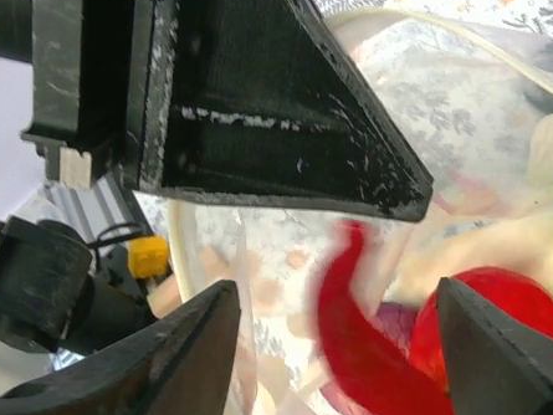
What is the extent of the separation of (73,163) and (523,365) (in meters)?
0.102

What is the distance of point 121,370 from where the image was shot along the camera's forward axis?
86 millimetres

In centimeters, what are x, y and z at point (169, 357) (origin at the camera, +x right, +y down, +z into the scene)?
(-1.9, 2.7, 9.7)

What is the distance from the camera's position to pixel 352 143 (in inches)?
5.84

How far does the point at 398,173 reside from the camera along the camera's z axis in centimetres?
15.2

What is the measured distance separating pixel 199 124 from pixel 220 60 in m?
0.018

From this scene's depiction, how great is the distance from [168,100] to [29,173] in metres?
0.646

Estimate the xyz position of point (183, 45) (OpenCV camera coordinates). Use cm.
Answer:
(-2.1, -3.8, 13.1)

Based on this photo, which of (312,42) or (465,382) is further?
(312,42)

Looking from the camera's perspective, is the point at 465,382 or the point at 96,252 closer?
the point at 465,382

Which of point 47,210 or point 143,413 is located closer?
point 143,413

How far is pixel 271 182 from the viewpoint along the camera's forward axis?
0.153 meters

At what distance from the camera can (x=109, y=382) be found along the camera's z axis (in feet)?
0.265

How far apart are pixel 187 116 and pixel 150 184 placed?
2.0 centimetres

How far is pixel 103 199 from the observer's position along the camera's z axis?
640 millimetres

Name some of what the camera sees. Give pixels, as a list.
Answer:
- blurred red chili [367, 357]

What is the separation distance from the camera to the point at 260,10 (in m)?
0.131

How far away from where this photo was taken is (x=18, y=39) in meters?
0.138
